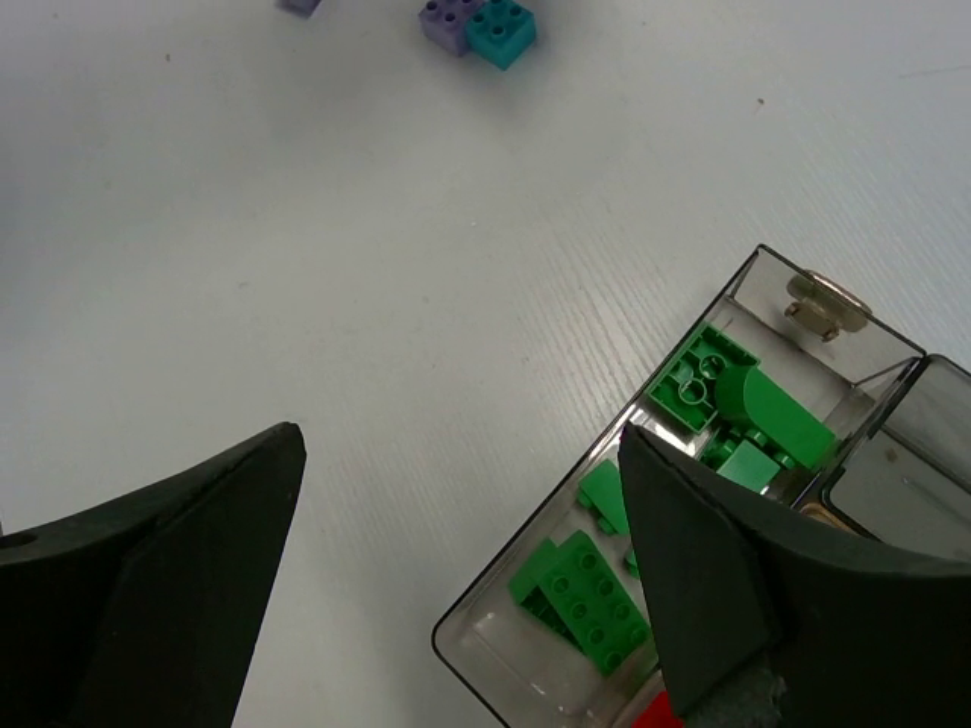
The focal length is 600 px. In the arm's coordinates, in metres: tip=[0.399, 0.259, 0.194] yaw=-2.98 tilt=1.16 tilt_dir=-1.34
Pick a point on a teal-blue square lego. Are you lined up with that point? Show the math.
Teal-blue square lego: at (501, 31)
Going straight down, the gripper lands at: (527, 490)
Error right in the picture: about -0.010 m
Error up in the picture: about 0.274 m
Picture right, in the arm's axes = (cos(yaw), sin(yaw)) = (cos(-2.98), sin(-2.98)) = (-0.987, -0.161)
Picture up, in the arm's axes = (-sin(yaw), cos(yaw)) = (0.161, -0.987)
Move = error right * picture right + error up * picture up = -0.010 * (-0.987, -0.161) + 0.274 * (0.161, -0.987) = (0.054, -0.269) m
Goal = tip + move = (0.399, 0.259) + (0.054, -0.269) = (0.453, -0.010) m
Length of the move = sqrt(0.054^2 + (-0.269)^2) = 0.274 m
Lined up (within 0.02 m)? 0.274 >= 0.02, so no
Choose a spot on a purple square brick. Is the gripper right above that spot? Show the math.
Purple square brick: at (443, 26)
Going straight down, the gripper lands at: (527, 490)
Error right in the picture: about -0.047 m
Error up in the picture: about 0.284 m
Picture right, in the arm's axes = (cos(yaw), sin(yaw)) = (cos(-2.98), sin(-2.98)) = (-0.987, -0.161)
Picture up, in the arm's axes = (-sin(yaw), cos(yaw)) = (0.161, -0.987)
Move = error right * picture right + error up * picture up = -0.047 * (-0.987, -0.161) + 0.284 * (0.161, -0.987) = (0.092, -0.273) m
Goal = tip + move = (0.399, 0.259) + (0.092, -0.273) = (0.491, -0.014) m
Length of the move = sqrt(0.092^2 + (-0.273)^2) = 0.288 m
Lined up (within 0.02 m)? 0.288 >= 0.02, so no
